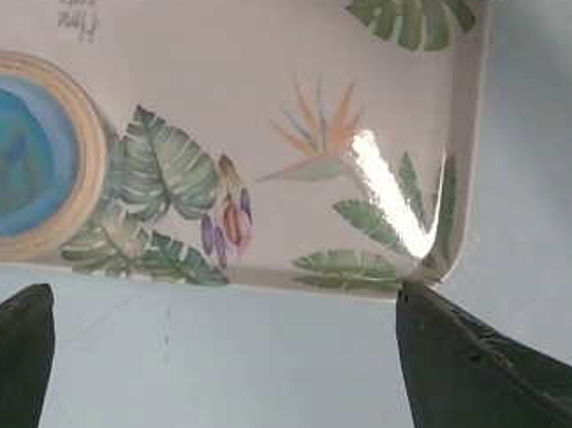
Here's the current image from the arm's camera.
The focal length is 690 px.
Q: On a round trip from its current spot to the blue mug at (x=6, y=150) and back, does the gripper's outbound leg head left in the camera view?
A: Yes
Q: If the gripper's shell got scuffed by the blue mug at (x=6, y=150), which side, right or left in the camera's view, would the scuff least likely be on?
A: Right
